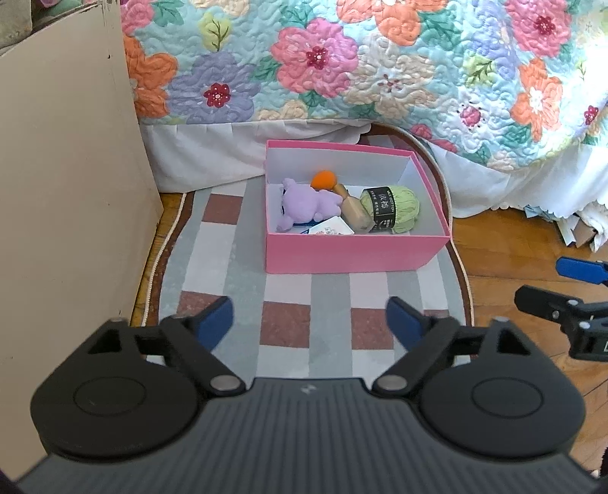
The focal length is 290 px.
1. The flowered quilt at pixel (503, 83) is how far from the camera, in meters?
It's roughly 0.325 m from the lens.
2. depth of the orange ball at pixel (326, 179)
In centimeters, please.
Its depth is about 51.2 cm.
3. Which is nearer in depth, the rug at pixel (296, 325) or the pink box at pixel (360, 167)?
Pretty sure it's the rug.
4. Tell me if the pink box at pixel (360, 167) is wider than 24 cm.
yes
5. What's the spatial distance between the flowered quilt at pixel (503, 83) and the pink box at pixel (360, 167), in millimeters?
Close to 317 mm.
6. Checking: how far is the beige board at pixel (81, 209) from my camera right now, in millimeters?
About 228 mm from the camera.
